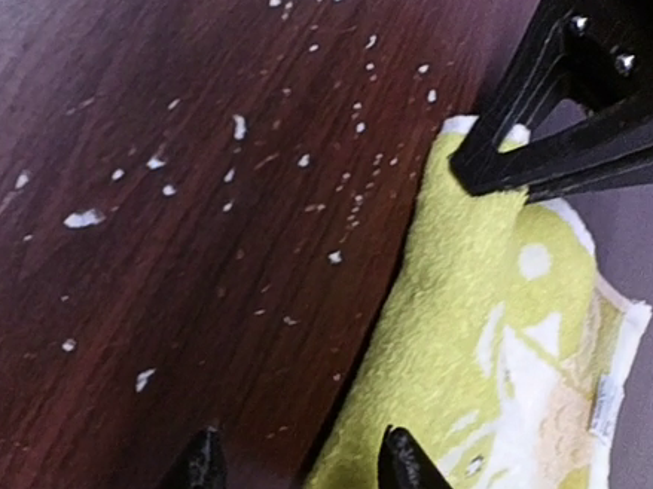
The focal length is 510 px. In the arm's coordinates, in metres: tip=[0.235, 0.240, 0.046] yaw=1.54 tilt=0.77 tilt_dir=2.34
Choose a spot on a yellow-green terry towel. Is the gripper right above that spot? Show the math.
Yellow-green terry towel: pixel (504, 345)
Going straight down, the gripper lands at: (225, 405)
Offset right in the picture ≈ 0.096 m
Offset up in the picture ≈ 0.004 m
Picture right, in the arm's axes = (cos(yaw), sin(yaw)) = (cos(1.54), sin(1.54)) = (0.031, 1.000)
Picture up, in the arm's axes = (-sin(yaw), cos(yaw)) = (-1.000, 0.031)
Move = offset right × picture right + offset up × picture up = 0.096 × (0.031, 1.000) + 0.004 × (-1.000, 0.031) = (-0.001, 0.096) m
New position = tip + move = (0.235, 0.240) + (-0.001, 0.096) = (0.234, 0.336) m
Distance to move = √((-0.001)² + 0.096²) = 0.096 m
Lined up (within 0.02 m)? 0.096 ≥ 0.02, so no
